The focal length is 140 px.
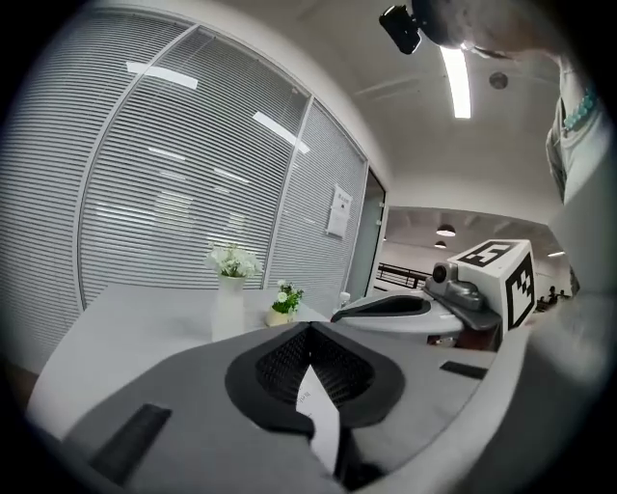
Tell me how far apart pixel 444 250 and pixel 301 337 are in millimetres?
6078

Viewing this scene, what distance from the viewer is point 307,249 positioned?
123.4cm

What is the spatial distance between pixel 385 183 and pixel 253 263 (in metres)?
2.613

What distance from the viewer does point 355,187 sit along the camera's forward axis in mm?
1639

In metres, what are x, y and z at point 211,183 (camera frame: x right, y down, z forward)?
(-0.526, -0.347, 0.658)

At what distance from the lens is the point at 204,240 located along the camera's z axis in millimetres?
687

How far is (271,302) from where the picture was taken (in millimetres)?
779

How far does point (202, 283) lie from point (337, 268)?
4.258 ft

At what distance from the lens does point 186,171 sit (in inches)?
21.77

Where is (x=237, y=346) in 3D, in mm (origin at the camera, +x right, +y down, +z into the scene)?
(-37, 51, 63)

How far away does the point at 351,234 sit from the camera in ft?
5.605

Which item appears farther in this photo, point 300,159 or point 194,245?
point 300,159

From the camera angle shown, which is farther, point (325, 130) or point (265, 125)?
point (325, 130)

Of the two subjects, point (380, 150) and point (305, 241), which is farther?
point (380, 150)

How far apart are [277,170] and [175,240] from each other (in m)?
0.750

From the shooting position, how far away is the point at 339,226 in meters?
1.487

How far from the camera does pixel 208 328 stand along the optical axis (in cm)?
41.5

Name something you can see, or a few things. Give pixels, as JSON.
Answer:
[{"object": "thin white printed leaf", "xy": [320, 415]}]
